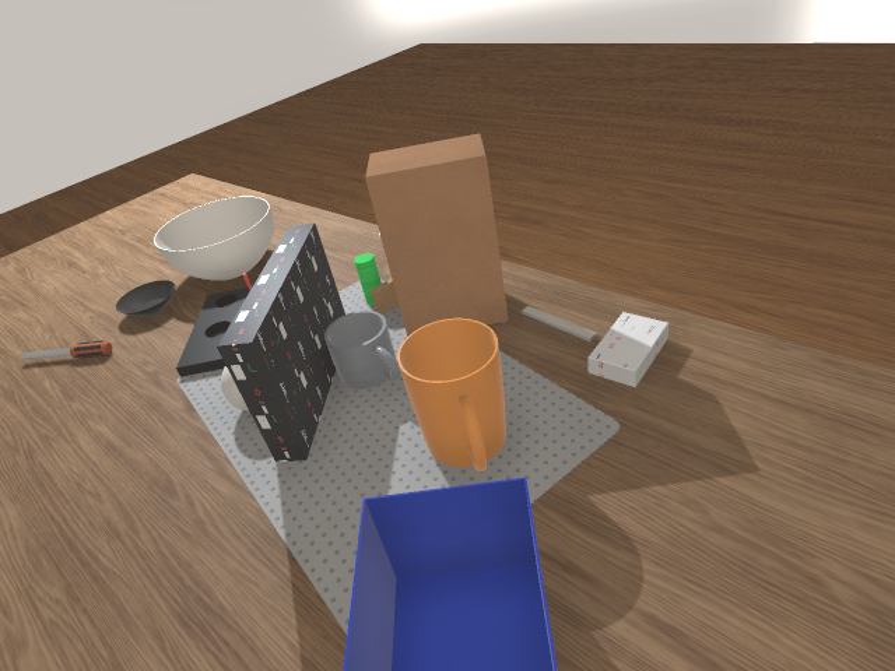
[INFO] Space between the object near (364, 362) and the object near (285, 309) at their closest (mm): 5 millimeters
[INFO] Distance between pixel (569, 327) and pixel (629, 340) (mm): 83 millimeters
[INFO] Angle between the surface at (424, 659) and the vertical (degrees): 90°
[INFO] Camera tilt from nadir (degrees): 54°
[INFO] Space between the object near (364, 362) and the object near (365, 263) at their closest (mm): 97 millimeters
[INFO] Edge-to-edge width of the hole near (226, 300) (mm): 35 millimeters
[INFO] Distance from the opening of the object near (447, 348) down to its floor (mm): 109 millimeters
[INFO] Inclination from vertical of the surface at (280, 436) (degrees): 0°
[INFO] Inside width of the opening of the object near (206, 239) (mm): 177 millimeters
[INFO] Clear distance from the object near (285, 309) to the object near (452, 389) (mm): 117 millimeters
